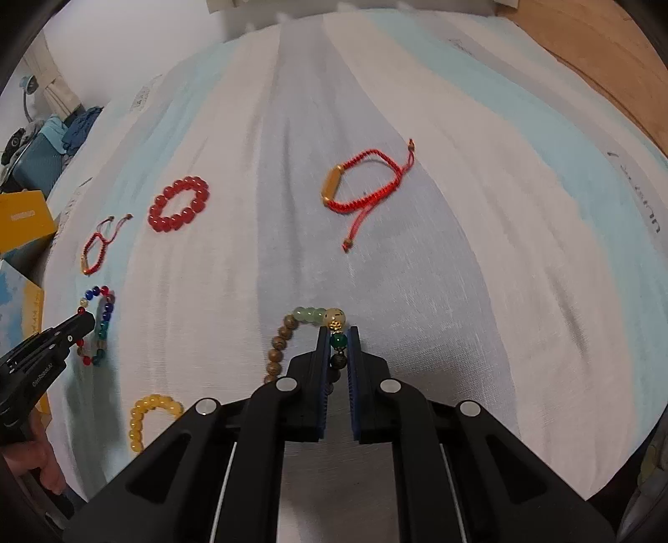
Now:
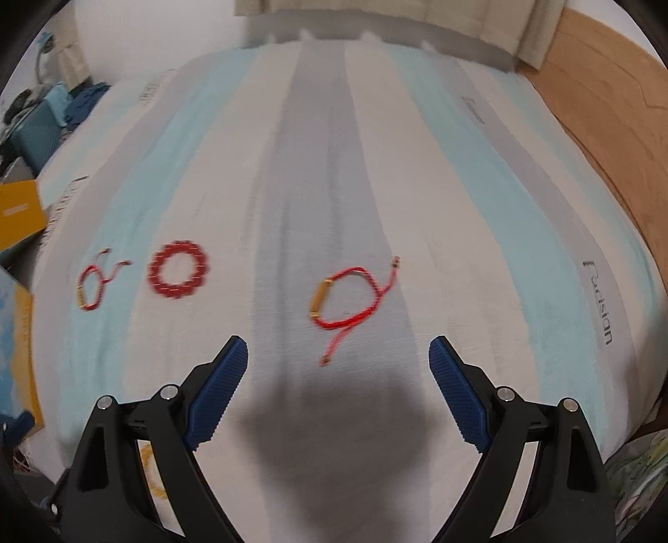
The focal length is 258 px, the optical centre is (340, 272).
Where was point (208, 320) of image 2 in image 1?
[208, 236]
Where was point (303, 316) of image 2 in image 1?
[315, 205]
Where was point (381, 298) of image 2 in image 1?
[403, 176]
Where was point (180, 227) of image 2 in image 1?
[180, 174]
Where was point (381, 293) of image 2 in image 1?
[402, 171]
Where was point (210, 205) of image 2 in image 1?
[210, 147]
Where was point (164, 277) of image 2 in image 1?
[164, 217]
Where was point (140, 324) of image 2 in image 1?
[138, 265]
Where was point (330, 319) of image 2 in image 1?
[348, 200]
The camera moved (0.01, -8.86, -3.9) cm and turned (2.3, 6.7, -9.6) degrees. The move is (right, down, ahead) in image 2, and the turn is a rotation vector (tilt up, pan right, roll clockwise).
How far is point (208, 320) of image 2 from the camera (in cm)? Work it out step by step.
In image 1: (208, 236)
Lens distortion: too large to triangulate
Depth by eye ≈ 22.1 cm
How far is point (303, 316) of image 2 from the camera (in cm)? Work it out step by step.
In image 1: (315, 205)
Lens distortion: small
Without the rotation = (315, 205) rotated by (-2.3, -6.7, 9.6) degrees = (295, 209)
Parallax in y = 209 − 316 = -107 px
Pixels from centre = 209 − 272 = -63 px
Depth = (focal length × move down − pixels from centre × move ahead) ÷ parallax = (258 × (-8.86) − (-63) × (-3.9)) ÷ (-107) = (-2285.88 − 245.7) ÷ (-107) = -2531.58 ÷ (-107) = 23.7 cm
